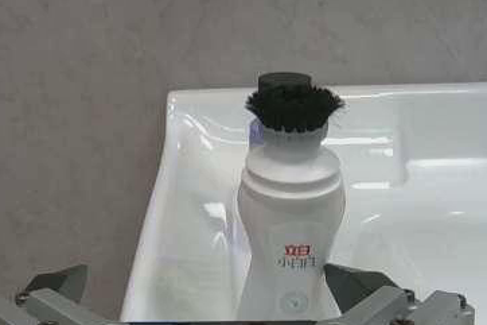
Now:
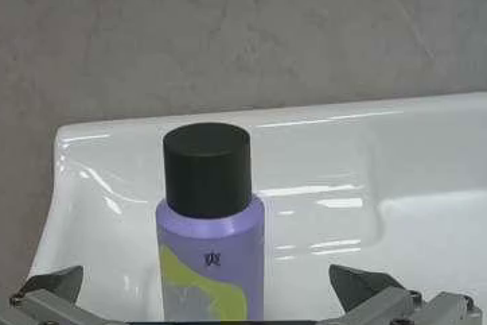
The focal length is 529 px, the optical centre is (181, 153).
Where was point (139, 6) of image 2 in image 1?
[234, 6]
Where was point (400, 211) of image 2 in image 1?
[422, 168]
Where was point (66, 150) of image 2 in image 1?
[175, 102]
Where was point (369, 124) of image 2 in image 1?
[401, 100]
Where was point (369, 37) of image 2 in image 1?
[404, 35]
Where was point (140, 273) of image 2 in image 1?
[225, 193]
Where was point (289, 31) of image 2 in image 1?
[343, 29]
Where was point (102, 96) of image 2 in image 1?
[202, 71]
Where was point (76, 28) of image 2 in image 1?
[187, 21]
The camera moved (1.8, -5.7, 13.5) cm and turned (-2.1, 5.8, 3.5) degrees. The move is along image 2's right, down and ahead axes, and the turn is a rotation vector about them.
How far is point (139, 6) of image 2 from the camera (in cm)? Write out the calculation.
In image 1: (234, 6)
Lens distortion: small
Without the rotation = (234, 6) rotated by (2.1, -5.8, -3.5) degrees = (171, -16)
Parallax in x = 171 − 139 = 32 px
Pixels from centre = 171 − 181 = -10 px
Depth = (focal length × move right − pixels from centre × move ahead) ÷ parallax = (529 × 1.8 − (-10) × 13.5) ÷ 32 = (952.2 − (-135)) ÷ 32 = 1087.2 ÷ 32 = 34.0 cm
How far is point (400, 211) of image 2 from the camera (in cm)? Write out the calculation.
In image 1: (422, 168)
Lens distortion: small
Without the rotation = (422, 168) rotated by (2.1, -5.8, -3.5) degrees = (360, 136)
Parallax in y = 136 − 211 = -75 px
Pixels from centre = 136 − 153 = -17 px
Depth = (focal length × move down − pixels from centre × move ahead) ÷ parallax = (529 × (-5.7) − (-17) × 13.5) ÷ (-75) = (-3015.3 − (-229.5)) ÷ (-75) = -2785.8 ÷ (-75) = 37.1 cm
